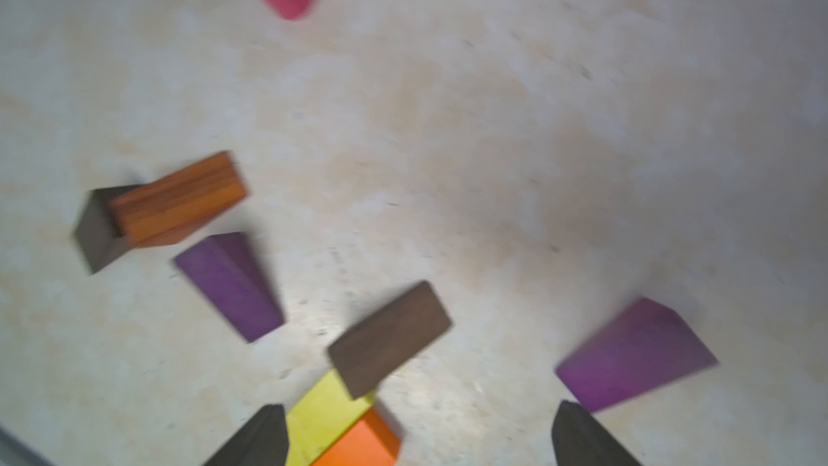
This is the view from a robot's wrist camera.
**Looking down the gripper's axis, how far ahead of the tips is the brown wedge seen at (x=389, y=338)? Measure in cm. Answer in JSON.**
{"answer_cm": 6.8}

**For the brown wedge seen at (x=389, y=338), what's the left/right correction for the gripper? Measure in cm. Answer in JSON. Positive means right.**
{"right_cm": -1.9}

